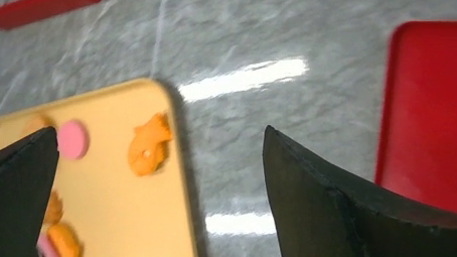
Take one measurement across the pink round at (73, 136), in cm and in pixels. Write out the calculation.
True span ≈ 4.3 cm
Endpoints: (73, 120), (73, 158)
Apparent span = 158 - 120 = 38 px
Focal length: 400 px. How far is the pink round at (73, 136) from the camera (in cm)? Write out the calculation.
Distance from the camera = focal length × true span / apparent span = 400 × 4.3 / 38 = 45.3 cm
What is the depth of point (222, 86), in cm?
35.5
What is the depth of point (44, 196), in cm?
13.5
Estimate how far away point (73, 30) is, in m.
0.462
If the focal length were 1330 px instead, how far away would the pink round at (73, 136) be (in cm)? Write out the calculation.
Distance from the camera = focal length × true span / apparent span = 1330 × 4.3 / 38 = 150.5 cm
